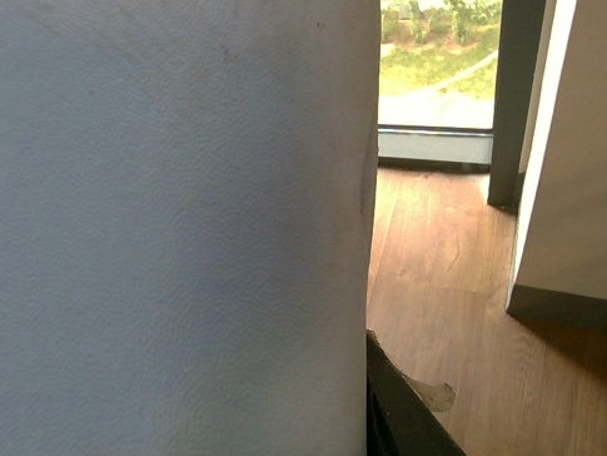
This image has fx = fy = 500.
> closest to cam between the spot at column 240, row 335 and the spot at column 531, row 412?
the spot at column 240, row 335
> How far would I have to move to get from the spot at column 531, row 412 to the spot at column 511, row 421 in a straight line?
3.2 centimetres
> How much is the distance from the spot at column 267, row 282 to the spot at column 411, row 402?
3.1 centimetres
> which one closer to camera, the spot at column 267, row 282 or the spot at column 511, row 421?
the spot at column 267, row 282
